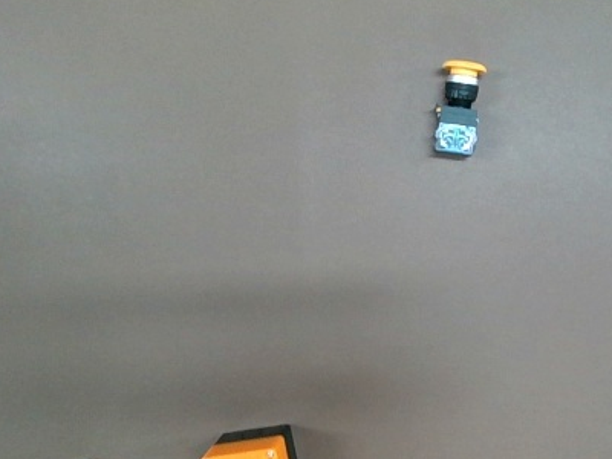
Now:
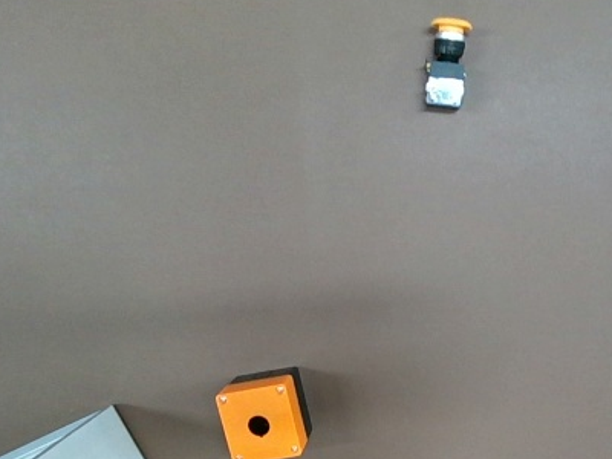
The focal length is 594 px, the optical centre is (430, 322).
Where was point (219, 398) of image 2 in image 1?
out of view
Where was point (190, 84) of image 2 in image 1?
[181, 123]
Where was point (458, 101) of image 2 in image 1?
[469, 148]
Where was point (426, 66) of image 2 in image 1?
[436, 110]
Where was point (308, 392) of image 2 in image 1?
[300, 452]
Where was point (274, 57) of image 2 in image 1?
[273, 96]
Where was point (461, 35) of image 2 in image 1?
[474, 79]
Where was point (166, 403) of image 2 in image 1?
out of view
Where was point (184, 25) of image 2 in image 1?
[177, 59]
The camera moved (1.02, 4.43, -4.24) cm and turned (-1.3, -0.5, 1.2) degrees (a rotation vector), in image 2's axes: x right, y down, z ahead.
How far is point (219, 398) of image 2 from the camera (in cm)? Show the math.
Match in image 1: out of view, so can't triangulate
Estimated depth ≈ 58.2 cm
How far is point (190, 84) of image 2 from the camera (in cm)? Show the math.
Match in image 1: (181, 123)
Lens distortion: small
Without the rotation = (181, 123) rotated by (1.3, 0.5, -1.2) degrees = (181, 114)
Disparity in y = 114 − 84 = 30 px
Pixels from centre = 114 − 322 = -208 px
Depth = (focal length × move down − pixels from centre × move ahead) ÷ disparity = (594 × 4.43 − (-208) × (-4.24)) ÷ 30 = (2631.42 − 881.92) ÷ 30 = 1749.5 ÷ 30 = 58.3 cm
